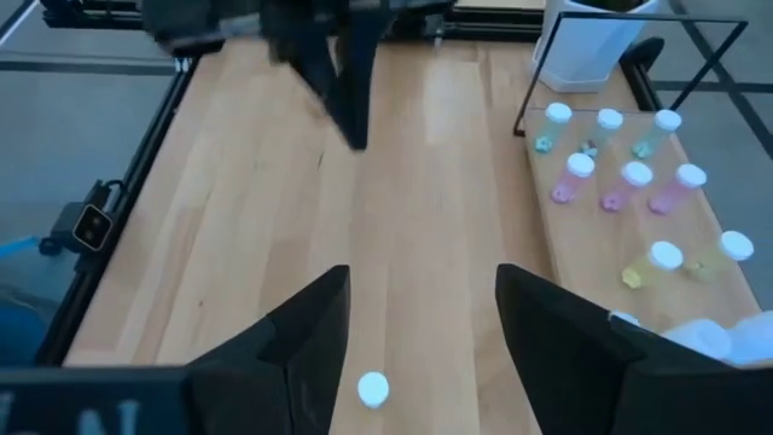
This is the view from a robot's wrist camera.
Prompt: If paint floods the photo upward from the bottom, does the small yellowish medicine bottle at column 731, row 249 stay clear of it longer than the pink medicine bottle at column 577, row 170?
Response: No

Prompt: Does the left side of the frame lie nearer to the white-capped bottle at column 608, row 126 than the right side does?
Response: No

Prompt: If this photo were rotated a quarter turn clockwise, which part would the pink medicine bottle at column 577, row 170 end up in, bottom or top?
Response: Bottom

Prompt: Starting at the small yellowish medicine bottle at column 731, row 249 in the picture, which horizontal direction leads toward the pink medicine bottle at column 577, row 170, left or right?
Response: Left

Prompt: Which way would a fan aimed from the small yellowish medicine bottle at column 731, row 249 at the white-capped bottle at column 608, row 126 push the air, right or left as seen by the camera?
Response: Left

